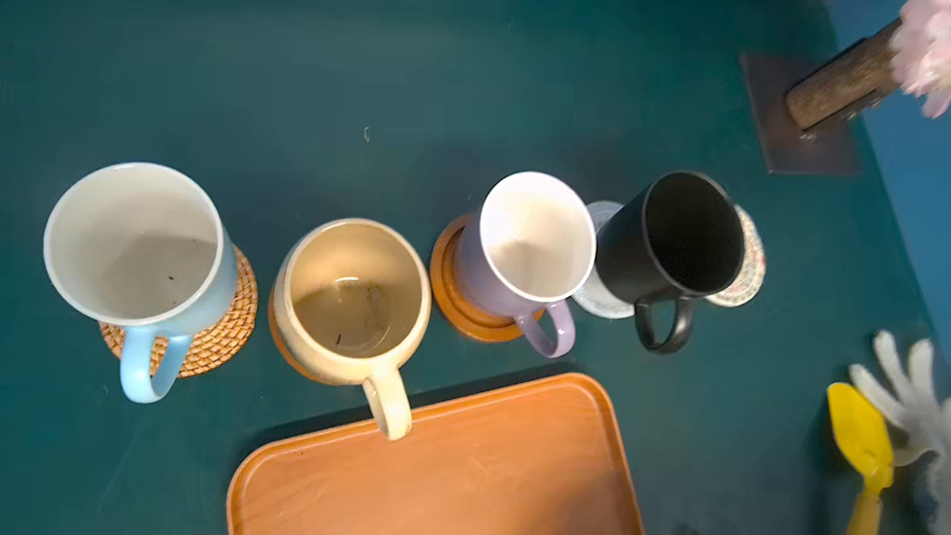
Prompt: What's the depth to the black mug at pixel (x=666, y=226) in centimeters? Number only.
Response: 37.8

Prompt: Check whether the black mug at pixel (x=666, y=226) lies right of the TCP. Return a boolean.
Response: true

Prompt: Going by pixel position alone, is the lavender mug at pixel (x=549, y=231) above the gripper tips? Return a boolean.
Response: true

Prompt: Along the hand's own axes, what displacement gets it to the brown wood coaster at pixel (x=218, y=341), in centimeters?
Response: left by 15.9; down by 10.4; forward by 20.6

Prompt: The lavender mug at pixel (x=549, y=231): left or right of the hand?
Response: right

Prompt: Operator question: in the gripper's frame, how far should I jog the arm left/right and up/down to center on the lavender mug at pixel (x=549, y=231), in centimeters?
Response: right by 8.4; down by 4.5

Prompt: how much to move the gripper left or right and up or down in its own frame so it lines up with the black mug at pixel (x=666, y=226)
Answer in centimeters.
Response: right by 19.1; down by 5.5

